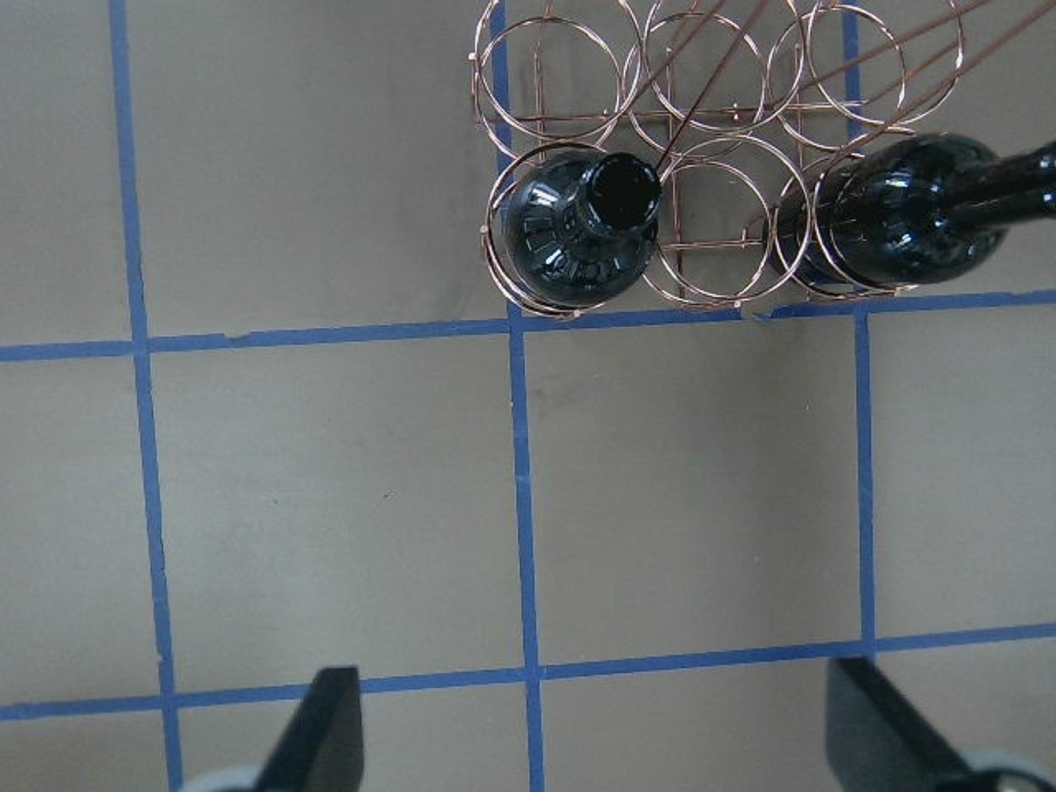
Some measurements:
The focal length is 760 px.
breadth of the bottle at (584, 207): 7.0 cm
camera depth of the bottle at (584, 207): 25.8 cm
